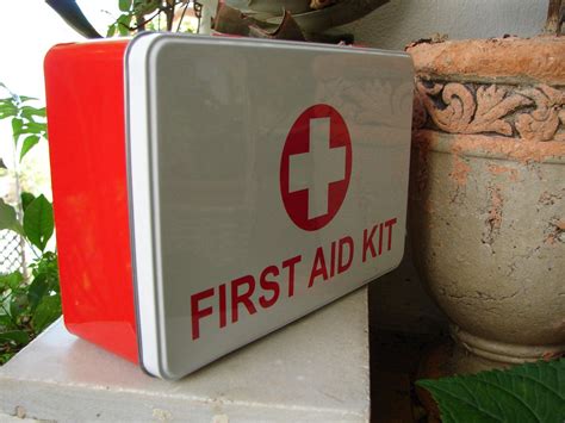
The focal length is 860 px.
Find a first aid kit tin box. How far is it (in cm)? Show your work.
Pixel: (221, 187)
Endpoints: (60, 244), (410, 119)
Span in the image = √((410 − 60)² + (244 − 119)²) = 372 px
Physical span ≈ 25.0 cm
Distance = focal length × physical span / span in the image = 860 × 25.0 / 372 = 57.8 cm
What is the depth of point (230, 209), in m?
0.571
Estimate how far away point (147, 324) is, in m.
0.548
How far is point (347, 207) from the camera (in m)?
0.677
